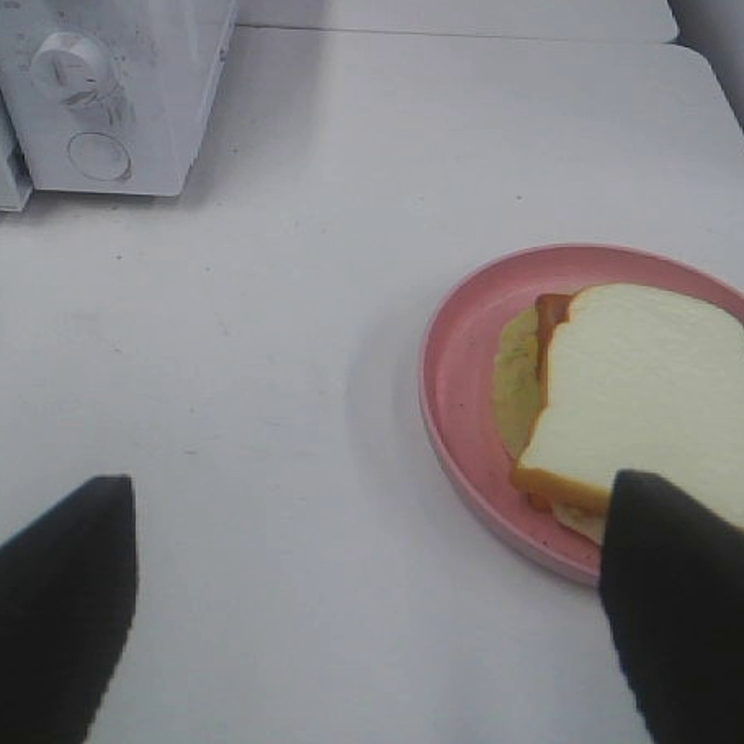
> how far from the round button at (x=100, y=156) are the gripper tips right now
It's 432 mm.
> How much reach is still needed along the approach axis to get level with the pink plate at (x=466, y=322)?
About 324 mm.
> how far is the pink plate at (x=466, y=322) off the gripper centerline, left or right?
About 60 mm to the right.
> Find the gripper displacement, left-right and up-down in the camera view, that aligns it with the microwave at (x=8, y=77).
194 mm to the left and 35 mm up.
> Along the line the hand is pointing, how far ahead of the fingertips does the microwave at (x=8, y=77) lie?
Estimated 380 mm.
